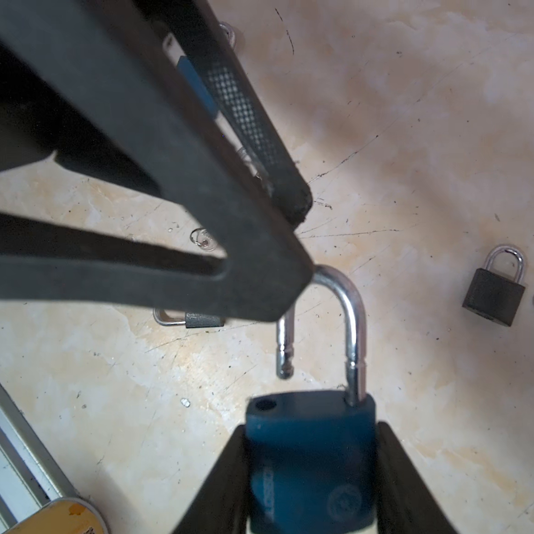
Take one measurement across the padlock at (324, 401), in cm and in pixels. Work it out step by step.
Real size: about 3.5 cm
Edge pixels: (249, 403), (374, 401)
Size in pixels = sqrt((374 - 249)^2 + (403 - 401)^2) = 125 px
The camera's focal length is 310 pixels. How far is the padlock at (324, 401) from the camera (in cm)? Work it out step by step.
Distance from the camera = focal length * real size / size in pixels = 310 * 3.5 / 125 = 8.7 cm
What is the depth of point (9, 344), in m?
0.26
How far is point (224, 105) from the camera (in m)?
0.08
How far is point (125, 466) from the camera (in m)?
0.24
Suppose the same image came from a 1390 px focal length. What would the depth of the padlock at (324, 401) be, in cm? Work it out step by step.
Distance from the camera = focal length * real size / size in pixels = 1390 * 3.5 / 125 = 38.9 cm
